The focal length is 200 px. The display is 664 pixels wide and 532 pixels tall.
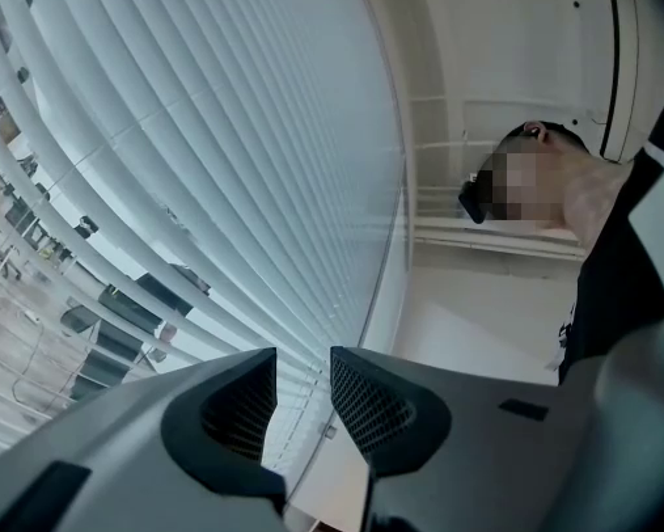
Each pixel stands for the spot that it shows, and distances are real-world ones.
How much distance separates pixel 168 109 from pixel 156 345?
18.0cm

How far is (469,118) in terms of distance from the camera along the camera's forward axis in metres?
1.197

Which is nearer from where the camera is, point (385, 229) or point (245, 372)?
point (245, 372)

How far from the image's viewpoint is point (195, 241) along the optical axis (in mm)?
132

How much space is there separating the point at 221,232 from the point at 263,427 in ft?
0.479

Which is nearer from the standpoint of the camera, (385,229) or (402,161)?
(385,229)

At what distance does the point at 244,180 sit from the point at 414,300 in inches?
70.13

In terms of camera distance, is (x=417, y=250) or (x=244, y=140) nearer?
(x=244, y=140)

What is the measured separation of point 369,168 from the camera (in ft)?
1.525

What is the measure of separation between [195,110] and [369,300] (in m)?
0.542

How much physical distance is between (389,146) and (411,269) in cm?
139.7

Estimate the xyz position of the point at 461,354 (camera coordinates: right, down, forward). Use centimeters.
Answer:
(100.5, 68.0, 135.4)

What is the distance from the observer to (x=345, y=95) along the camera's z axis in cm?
31.4

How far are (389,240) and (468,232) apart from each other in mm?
1273

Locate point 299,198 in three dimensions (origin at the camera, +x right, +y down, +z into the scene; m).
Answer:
(-0.041, -0.086, 0.240)

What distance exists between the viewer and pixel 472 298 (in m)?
1.534

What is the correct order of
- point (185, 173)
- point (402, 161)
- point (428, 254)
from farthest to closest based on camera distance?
point (428, 254)
point (402, 161)
point (185, 173)

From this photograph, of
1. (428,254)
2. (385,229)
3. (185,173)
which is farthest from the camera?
(428,254)

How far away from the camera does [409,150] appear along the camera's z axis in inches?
44.06

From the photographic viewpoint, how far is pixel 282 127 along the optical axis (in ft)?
0.630

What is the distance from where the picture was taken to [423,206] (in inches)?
75.23

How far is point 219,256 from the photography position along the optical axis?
0.503ft

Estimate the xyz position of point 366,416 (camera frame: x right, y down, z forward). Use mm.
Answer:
(16, 66, 76)
